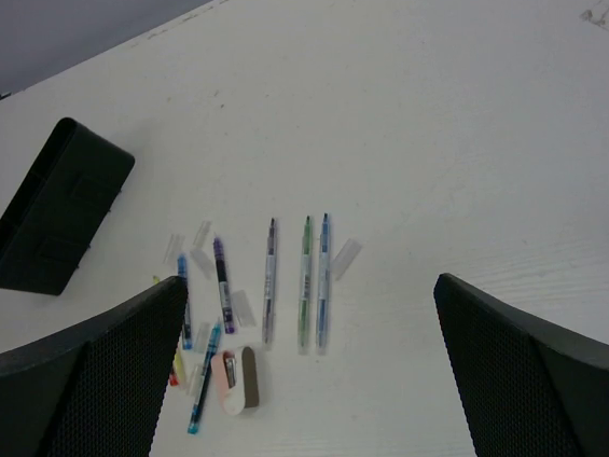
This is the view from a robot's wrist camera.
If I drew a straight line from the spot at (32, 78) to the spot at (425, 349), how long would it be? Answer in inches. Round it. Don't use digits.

Thirty-six inches

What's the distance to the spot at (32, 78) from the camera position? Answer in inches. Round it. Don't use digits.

Thirty-four inches

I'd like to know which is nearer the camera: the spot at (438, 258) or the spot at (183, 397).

The spot at (438, 258)

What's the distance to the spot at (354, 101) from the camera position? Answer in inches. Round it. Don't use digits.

Nineteen inches

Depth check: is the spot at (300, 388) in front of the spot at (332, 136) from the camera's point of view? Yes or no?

Yes

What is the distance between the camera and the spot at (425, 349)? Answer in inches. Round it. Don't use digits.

Fifteen inches

